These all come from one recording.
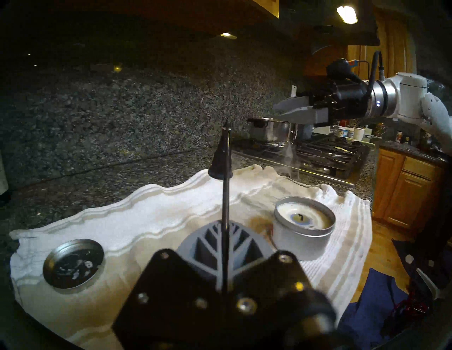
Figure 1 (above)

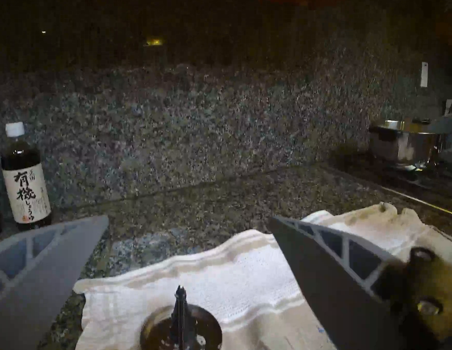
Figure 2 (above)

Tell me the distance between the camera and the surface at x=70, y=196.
0.484 metres
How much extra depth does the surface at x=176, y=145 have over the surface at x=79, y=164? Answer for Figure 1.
0.215 metres
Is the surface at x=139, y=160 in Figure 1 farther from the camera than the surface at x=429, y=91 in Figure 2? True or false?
false
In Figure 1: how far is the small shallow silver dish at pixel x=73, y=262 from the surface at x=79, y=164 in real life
0.369 metres
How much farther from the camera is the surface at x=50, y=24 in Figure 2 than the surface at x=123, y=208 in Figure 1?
0.079 metres
